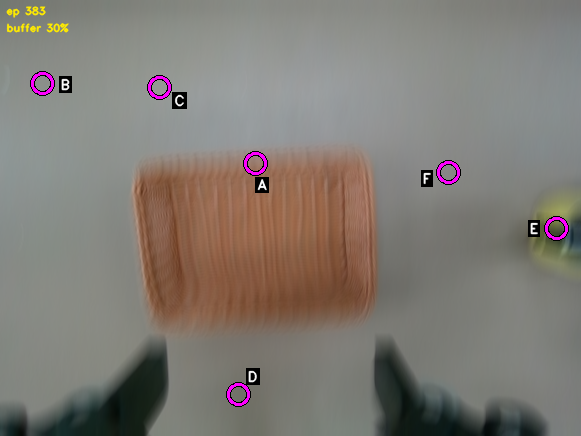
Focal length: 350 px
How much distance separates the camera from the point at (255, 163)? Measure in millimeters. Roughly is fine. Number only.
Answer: 493
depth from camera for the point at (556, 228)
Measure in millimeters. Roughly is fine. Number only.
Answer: 513
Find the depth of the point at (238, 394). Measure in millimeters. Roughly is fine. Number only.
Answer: 605
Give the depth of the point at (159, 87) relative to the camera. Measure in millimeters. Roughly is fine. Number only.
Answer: 529
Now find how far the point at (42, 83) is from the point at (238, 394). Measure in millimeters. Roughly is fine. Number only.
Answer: 587
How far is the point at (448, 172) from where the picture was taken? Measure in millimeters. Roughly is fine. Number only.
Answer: 555
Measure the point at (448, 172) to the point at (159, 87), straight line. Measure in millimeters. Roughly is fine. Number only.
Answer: 467
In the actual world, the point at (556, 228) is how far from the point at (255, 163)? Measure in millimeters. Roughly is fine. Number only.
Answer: 449
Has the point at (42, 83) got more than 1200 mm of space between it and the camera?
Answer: No.
